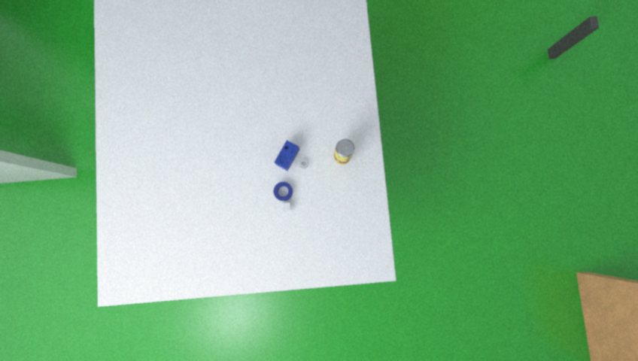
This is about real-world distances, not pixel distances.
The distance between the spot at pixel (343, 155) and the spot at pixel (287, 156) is 18.4 centimeters.
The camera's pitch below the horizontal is 83°.
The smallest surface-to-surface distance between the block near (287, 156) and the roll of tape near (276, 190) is 3.5 centimeters.
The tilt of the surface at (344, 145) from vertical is 90°.
